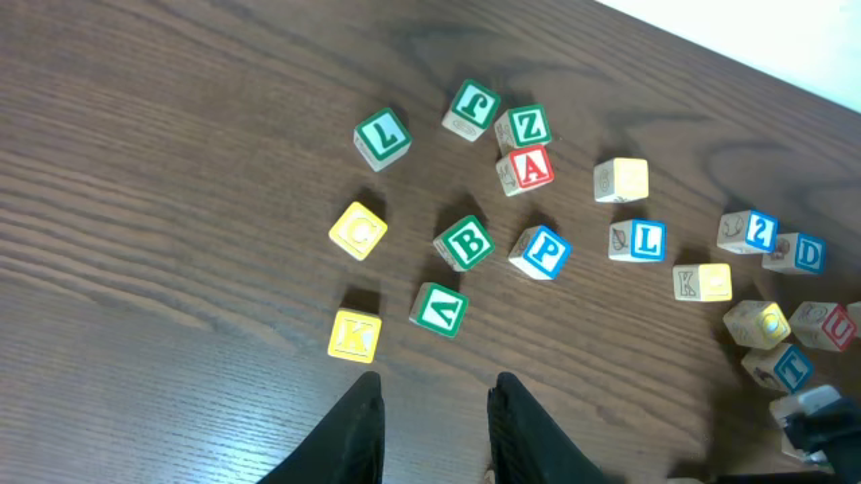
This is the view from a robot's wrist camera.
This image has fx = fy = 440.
Input: Quick one: is the red-faced cube at (525,168) under 2 cm wide? True or false?
Output: false
Input: 4.8 cm wide hole, the yellow cube at (357,230) pass or not
True or false?
Output: true
Input: The yellow cube at (357,230) — depth?
Output: 29.6 cm
Input: depth of the green-faced cube at (381,135)
Output: 30.4 cm
